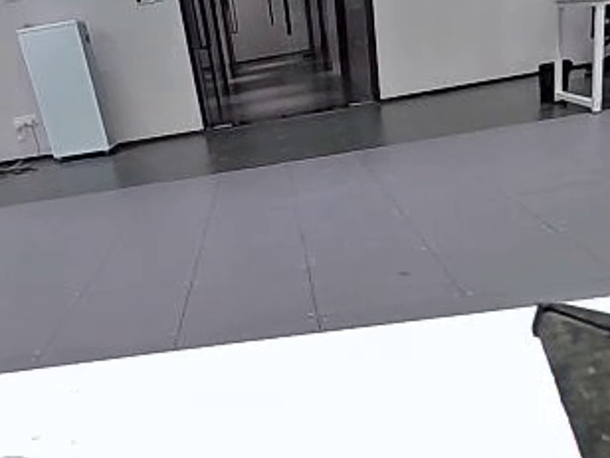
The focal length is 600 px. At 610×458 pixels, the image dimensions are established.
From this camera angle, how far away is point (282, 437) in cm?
33.6

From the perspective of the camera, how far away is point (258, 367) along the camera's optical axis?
0.41 metres

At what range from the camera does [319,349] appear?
1.373 feet

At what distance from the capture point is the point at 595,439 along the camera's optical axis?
0.277ft

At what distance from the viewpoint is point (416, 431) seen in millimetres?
328

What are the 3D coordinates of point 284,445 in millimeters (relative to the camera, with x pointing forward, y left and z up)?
(330, 12, -122)

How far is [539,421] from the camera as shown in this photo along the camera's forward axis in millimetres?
325

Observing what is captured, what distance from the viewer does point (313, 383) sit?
38.1 centimetres

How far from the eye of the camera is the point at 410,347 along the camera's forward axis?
408 mm

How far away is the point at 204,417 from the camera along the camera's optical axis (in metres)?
0.36
